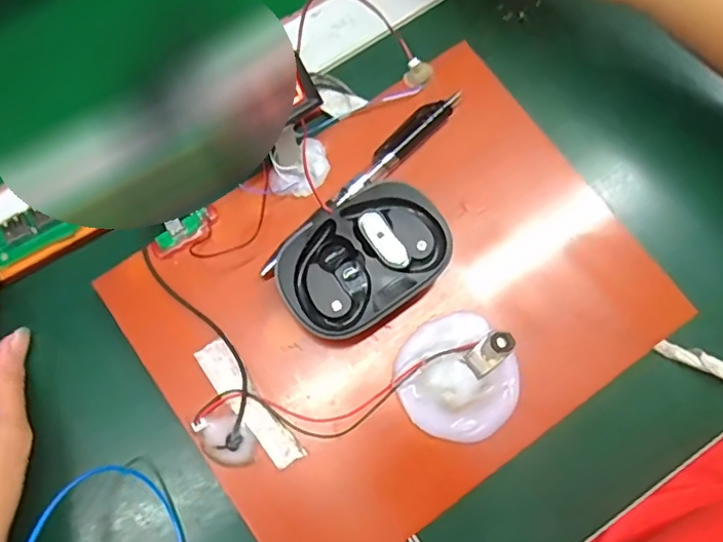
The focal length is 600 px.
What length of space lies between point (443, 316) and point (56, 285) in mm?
215

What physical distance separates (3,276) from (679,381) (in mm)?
369

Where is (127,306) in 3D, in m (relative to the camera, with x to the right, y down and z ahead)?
(-0.123, 0.019, 0.313)

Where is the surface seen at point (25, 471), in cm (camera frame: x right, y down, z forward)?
(-16.1, 9.6, 28.3)

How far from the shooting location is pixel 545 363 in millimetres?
317

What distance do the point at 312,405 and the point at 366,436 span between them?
1.24 inches

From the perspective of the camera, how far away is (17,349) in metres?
0.312

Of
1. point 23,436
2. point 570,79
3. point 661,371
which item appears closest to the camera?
point 23,436

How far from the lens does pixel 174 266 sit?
320mm

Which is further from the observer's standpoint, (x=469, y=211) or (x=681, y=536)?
(x=469, y=211)

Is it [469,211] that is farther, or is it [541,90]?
[541,90]

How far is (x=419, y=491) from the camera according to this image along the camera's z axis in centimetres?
30.0

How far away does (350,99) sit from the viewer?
351 millimetres

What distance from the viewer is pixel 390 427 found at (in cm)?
30.2

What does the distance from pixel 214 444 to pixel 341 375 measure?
7.2 centimetres

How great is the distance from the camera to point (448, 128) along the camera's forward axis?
33.6cm

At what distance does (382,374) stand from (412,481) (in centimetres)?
5.6

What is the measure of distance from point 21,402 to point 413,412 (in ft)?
0.652

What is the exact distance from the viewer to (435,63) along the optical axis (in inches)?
13.69

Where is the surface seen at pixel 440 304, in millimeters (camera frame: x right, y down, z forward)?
(42, 18, 318)

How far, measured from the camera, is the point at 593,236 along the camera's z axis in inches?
12.77

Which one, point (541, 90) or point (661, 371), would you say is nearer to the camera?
point (661, 371)

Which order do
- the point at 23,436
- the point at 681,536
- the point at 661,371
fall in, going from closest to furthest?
the point at 681,536
the point at 23,436
the point at 661,371
